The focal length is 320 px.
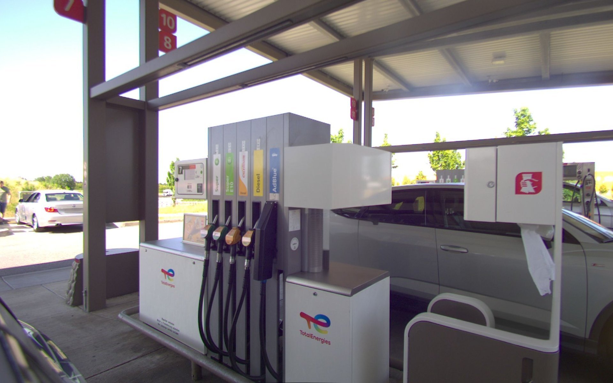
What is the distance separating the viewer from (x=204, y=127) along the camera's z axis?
258cm

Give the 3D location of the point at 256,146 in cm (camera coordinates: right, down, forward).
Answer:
(-34, -32, 237)

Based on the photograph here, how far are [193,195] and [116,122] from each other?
2323 millimetres

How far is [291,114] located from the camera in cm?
215

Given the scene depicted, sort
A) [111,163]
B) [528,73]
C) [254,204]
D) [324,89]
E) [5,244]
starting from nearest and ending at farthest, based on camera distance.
[528,73]
[324,89]
[254,204]
[111,163]
[5,244]

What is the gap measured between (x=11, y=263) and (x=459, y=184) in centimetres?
848

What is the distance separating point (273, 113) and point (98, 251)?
7.89 m

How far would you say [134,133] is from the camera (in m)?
4.46

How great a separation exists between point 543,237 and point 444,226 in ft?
2.49

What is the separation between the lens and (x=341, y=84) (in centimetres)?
183

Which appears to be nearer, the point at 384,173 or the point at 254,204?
the point at 384,173

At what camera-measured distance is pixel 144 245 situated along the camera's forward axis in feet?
28.8

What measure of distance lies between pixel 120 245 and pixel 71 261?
2.11 metres

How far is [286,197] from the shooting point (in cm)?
218

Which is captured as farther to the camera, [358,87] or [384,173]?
[358,87]

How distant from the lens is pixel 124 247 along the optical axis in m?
8.44

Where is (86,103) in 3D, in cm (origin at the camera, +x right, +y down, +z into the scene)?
(-261, -102, 387)

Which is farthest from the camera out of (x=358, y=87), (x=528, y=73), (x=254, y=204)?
(x=254, y=204)

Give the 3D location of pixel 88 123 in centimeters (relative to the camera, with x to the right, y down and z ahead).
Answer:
(-258, -78, 386)

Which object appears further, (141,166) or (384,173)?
(141,166)

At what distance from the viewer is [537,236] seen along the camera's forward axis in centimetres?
253

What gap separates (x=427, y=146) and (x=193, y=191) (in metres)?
6.92

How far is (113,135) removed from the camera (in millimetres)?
4269
